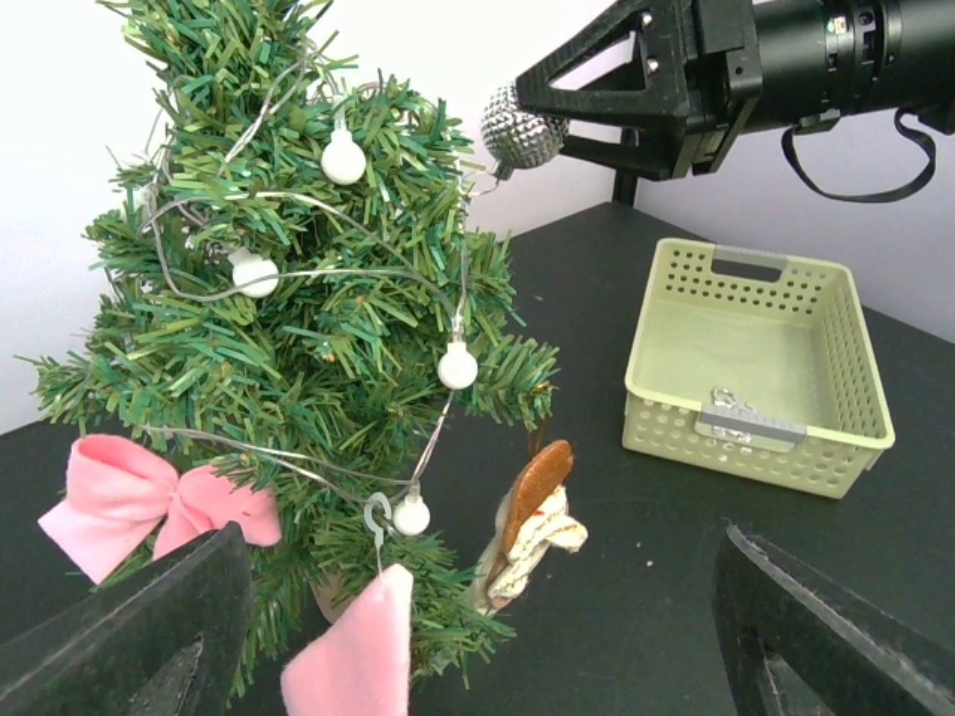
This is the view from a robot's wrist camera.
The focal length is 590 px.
Carrying the pink bow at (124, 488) to the white bead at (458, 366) means a horizontal move to the right in the frame.
In image terms, the vertical direction the silver glitter ball must move to reach the pink bow is down.
The displacement taking the silver glitter ball at (518, 137) to the white bead at (458, 366), expressed in the camera's left/right, up/down and forward/back, is 27 mm left, 112 mm down and 62 mm back.
